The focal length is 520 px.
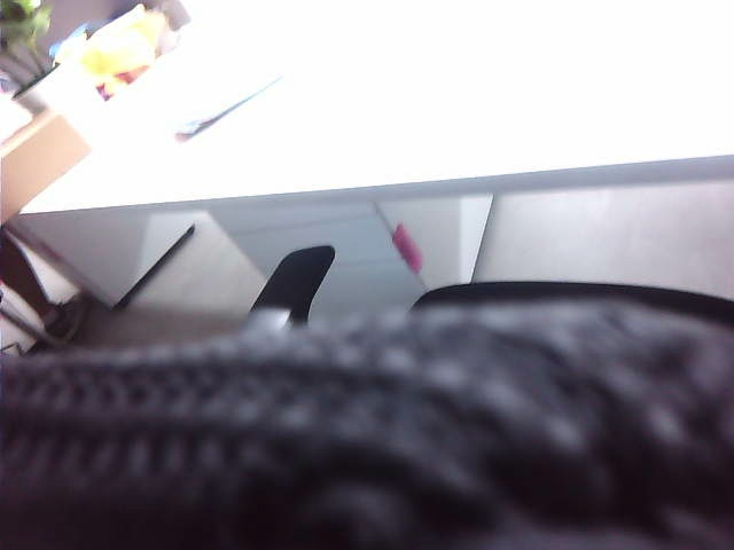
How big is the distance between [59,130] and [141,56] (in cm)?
39.8

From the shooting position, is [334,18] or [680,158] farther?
[334,18]

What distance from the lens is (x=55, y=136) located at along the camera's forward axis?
1101mm

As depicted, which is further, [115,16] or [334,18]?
[115,16]

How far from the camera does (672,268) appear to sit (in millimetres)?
1198

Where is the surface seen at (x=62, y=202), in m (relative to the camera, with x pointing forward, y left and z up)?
(0.903, 0.536, 0.123)

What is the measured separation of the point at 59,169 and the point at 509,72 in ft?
3.254

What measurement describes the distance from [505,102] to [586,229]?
963mm

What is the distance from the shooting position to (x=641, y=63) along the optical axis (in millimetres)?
438

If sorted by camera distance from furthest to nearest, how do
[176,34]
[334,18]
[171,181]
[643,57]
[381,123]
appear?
[176,34] → [334,18] → [171,181] → [381,123] → [643,57]

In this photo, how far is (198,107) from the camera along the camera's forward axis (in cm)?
86.2

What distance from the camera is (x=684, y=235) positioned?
1.248 meters

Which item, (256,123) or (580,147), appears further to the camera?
(256,123)

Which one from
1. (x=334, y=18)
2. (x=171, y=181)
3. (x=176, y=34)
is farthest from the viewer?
(x=176, y=34)

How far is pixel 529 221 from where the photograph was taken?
142.5 cm

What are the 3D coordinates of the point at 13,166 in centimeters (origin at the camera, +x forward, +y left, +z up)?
(108.7, 74.9, 22.2)

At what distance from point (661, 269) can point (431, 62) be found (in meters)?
0.866

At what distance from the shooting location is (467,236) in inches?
53.63

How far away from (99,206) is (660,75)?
75.0 centimetres

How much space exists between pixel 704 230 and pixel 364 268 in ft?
2.687

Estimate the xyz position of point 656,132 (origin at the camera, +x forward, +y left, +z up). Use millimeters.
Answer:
(375, -202, 101)

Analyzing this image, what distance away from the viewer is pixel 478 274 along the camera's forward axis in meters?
1.373

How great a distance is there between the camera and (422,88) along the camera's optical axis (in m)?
0.584
